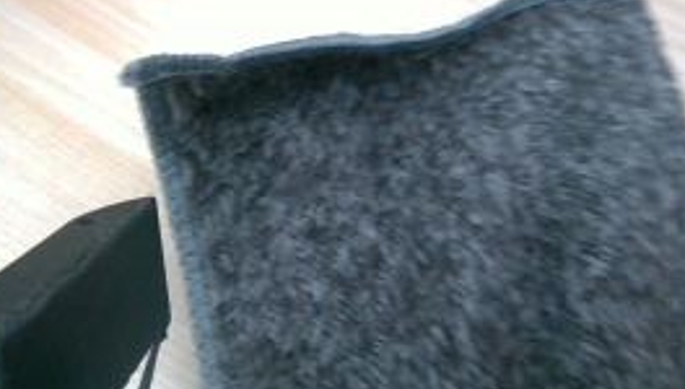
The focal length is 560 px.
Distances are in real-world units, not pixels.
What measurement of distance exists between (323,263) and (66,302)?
0.215 feet

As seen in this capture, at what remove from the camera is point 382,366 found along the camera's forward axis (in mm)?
119

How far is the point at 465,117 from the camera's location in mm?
140

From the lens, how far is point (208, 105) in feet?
0.401

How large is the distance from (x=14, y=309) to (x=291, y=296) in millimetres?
69

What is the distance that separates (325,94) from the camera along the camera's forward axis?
0.132m

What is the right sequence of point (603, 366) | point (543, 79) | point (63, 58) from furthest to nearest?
1. point (63, 58)
2. point (543, 79)
3. point (603, 366)

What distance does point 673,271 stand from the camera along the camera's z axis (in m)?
0.122

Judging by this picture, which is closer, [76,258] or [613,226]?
[76,258]

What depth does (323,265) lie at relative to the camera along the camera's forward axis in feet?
0.418

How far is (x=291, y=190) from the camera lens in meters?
0.131

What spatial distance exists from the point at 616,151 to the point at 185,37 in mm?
131

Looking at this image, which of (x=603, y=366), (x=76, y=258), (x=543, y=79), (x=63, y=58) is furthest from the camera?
(x=63, y=58)

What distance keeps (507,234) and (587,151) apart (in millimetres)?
30

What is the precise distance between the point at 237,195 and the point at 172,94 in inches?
1.10

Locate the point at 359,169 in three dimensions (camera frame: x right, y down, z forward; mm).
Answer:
(4, -6, 133)

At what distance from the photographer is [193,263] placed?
0.425ft

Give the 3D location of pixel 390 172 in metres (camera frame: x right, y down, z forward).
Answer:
(0.012, -0.005, 0.134)

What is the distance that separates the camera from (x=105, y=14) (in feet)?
0.599

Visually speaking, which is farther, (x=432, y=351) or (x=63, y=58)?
(x=63, y=58)

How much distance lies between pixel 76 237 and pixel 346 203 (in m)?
0.064

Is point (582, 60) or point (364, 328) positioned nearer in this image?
point (364, 328)

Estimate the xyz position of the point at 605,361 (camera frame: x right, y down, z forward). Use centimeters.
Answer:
(5.4, 3.4, 11.2)
